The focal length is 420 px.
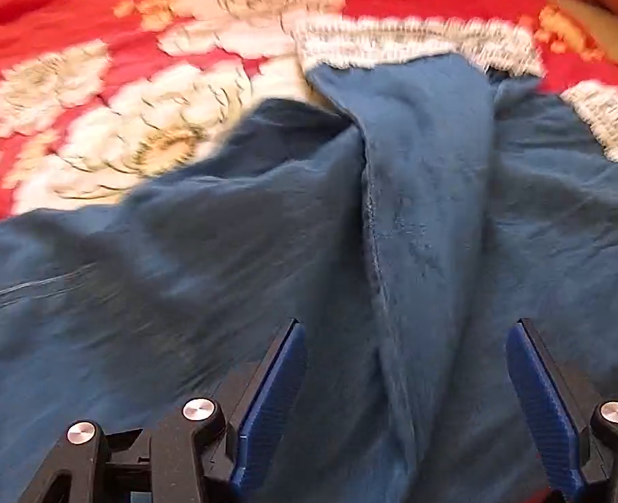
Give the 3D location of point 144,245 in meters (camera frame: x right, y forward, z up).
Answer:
(-0.061, 0.148, 0.001)

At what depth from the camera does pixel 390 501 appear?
0.413ft

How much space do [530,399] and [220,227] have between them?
4.52 inches

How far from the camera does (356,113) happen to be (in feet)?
0.654

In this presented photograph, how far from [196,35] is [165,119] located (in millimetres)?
105

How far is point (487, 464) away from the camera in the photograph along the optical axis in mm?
133

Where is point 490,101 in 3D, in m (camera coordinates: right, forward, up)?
(0.104, 0.219, 0.089)

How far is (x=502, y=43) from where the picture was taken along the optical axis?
28.1 centimetres

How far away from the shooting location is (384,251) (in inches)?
6.47

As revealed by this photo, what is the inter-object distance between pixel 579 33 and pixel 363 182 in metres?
0.391

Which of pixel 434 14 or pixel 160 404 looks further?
pixel 434 14

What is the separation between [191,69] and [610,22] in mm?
566

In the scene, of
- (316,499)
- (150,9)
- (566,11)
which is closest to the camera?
(316,499)

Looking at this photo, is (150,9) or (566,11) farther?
(566,11)

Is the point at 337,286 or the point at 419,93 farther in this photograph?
the point at 419,93

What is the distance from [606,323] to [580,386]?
0.115 meters

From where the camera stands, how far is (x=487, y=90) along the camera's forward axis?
22.5cm

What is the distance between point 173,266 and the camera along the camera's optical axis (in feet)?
0.490

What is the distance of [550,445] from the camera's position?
0.235 feet

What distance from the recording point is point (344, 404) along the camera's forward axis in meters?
0.141

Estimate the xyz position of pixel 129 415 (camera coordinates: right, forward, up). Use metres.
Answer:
(-0.066, 0.132, -0.057)

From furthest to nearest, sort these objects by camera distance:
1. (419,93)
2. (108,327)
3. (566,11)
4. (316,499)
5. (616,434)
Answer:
(566,11), (419,93), (108,327), (316,499), (616,434)

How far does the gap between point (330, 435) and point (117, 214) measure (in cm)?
11.2
